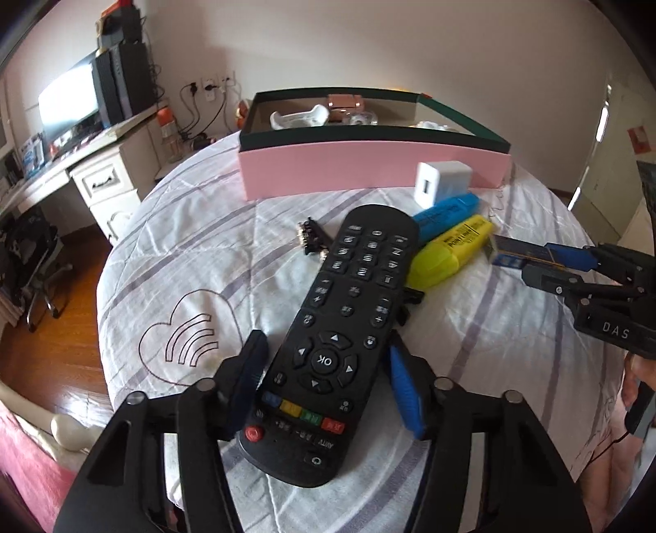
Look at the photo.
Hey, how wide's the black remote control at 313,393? Approximately 39 millimeters.
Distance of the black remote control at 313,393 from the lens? Approximately 87 millimeters.
